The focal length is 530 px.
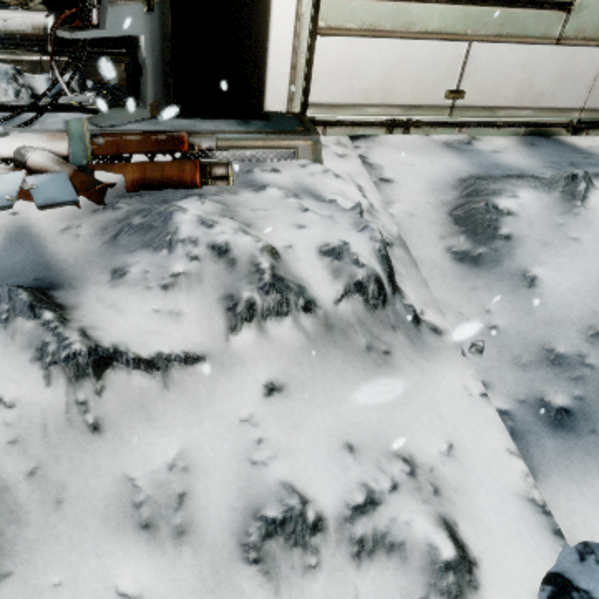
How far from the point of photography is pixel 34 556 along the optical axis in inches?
97.0

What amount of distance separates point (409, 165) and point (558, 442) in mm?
3540

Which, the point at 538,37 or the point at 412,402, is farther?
the point at 538,37

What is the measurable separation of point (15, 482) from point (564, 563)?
125 inches

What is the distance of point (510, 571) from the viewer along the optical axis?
3.03 m

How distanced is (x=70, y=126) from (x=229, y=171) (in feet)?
5.53

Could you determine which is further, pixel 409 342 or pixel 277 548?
pixel 409 342

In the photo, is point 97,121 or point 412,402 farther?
point 97,121

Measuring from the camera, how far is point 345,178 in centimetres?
577

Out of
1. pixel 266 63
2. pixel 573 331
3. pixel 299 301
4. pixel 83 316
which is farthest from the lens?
pixel 266 63

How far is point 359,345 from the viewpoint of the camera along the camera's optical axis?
3.76 m

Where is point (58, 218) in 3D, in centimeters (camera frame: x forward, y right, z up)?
(450, -210, 69)

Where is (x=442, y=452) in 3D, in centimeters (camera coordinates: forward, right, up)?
(344, 91, -100)

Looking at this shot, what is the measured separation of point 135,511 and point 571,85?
712cm

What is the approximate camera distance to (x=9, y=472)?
2599 millimetres

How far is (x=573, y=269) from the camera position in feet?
15.8

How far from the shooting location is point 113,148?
16.9ft

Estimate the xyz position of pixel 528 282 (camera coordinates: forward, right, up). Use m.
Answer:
(4.75, 1.93, 0.12)

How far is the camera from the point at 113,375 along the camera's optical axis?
298 centimetres

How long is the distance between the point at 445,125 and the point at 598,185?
6.70ft

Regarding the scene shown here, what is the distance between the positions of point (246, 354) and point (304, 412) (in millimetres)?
524

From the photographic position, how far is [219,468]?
9.53 feet

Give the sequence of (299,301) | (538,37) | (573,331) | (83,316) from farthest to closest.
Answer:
(538,37)
(573,331)
(299,301)
(83,316)
